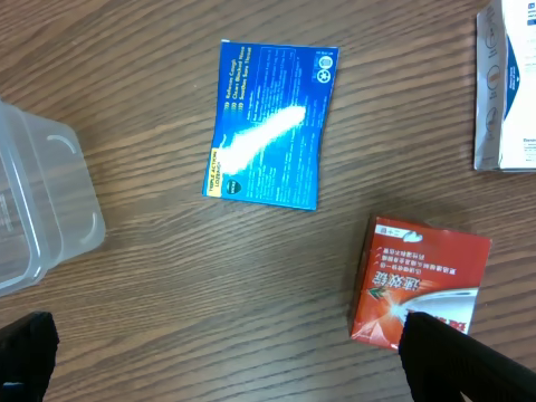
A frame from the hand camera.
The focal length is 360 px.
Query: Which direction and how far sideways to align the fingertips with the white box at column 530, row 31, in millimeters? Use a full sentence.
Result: To line the gripper up with the white box at column 530, row 31, it needs to move 181 mm to the right.
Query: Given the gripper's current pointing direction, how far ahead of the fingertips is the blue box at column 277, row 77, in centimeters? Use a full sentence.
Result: Looking down the gripper's axis, the fingertips are behind the blue box at column 277, row 77 by 18.9 cm.
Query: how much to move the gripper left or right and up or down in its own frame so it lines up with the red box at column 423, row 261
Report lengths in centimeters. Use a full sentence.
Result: Aligning the claw with the red box at column 423, row 261 in the tool frame takes 12.9 cm to the right and 6.2 cm down.
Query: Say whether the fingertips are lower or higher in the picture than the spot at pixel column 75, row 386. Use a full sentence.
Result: In the picture, the fingertips appear higher than the spot at pixel column 75, row 386.
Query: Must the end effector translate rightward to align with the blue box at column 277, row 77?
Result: yes
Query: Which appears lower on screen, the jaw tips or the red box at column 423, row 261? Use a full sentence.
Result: The jaw tips are lower in the camera image.
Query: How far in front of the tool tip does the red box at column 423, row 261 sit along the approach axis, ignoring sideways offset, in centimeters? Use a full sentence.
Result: Along where the gripper points, the separation between its tips and the red box at column 423, row 261 is 12.4 cm.
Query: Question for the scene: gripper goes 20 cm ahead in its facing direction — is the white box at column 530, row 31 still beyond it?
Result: no
